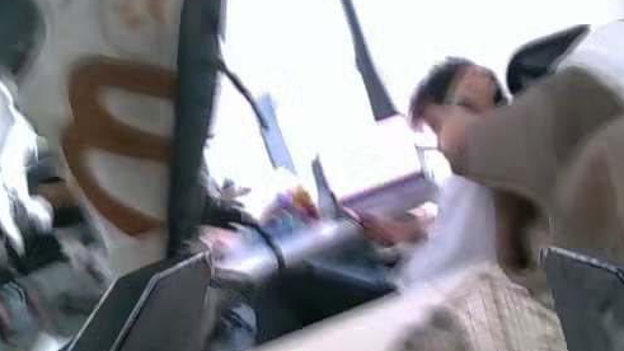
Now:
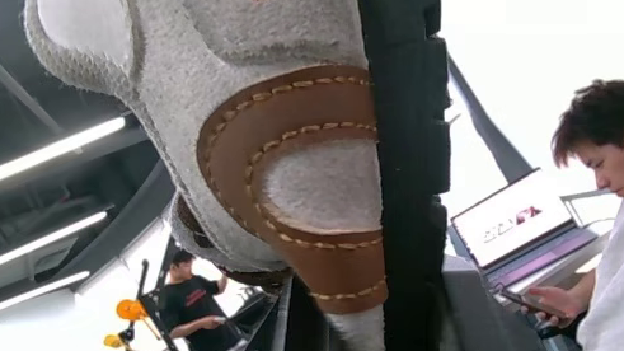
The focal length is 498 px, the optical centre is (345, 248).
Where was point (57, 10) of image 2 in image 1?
moved
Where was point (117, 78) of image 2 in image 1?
moved
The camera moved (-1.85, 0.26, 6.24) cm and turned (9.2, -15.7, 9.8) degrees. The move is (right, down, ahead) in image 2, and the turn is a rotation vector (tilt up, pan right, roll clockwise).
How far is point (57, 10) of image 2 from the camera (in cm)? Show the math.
In image 1: it moved, so can't triangulate
Estimated depth ≈ 7.6 cm
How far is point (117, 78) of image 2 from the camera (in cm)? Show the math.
In image 1: it moved, so can't triangulate
Estimated depth ≈ 7.5 cm
